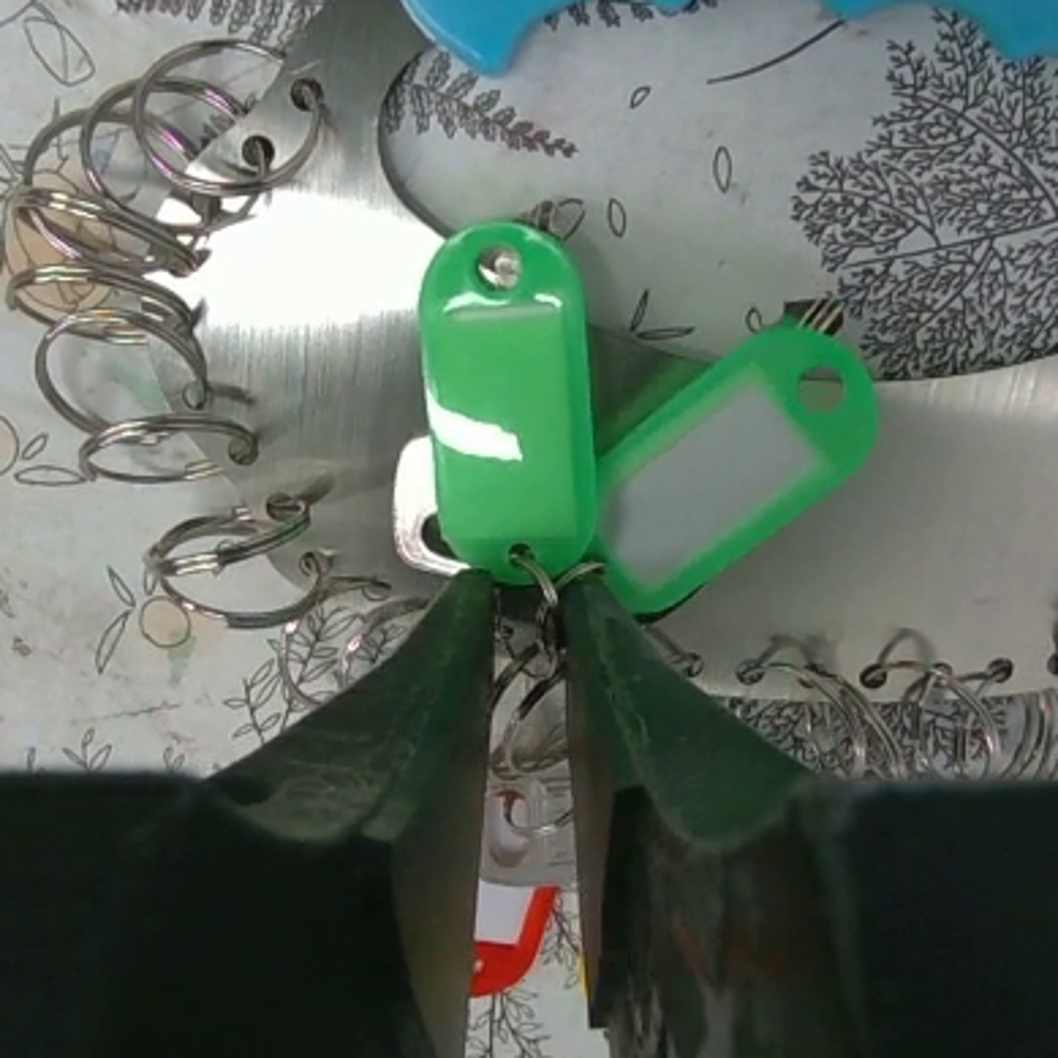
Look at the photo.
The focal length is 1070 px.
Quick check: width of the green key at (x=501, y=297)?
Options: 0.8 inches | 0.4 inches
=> 0.8 inches
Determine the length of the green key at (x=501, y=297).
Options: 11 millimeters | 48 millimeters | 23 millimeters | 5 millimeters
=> 48 millimeters
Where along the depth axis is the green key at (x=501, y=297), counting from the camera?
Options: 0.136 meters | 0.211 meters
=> 0.136 meters
